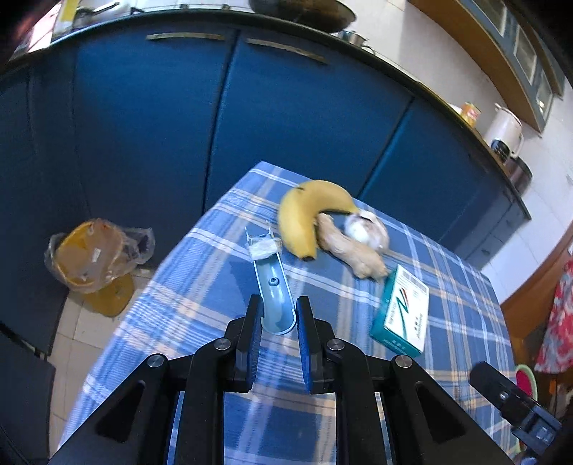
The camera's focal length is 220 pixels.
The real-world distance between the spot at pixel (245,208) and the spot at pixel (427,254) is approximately 27.0 cm.
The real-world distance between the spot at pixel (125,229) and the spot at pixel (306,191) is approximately 56.3 cm.
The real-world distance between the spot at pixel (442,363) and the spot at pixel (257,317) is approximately 21.1 cm.
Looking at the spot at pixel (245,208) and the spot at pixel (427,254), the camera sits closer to the spot at pixel (245,208).
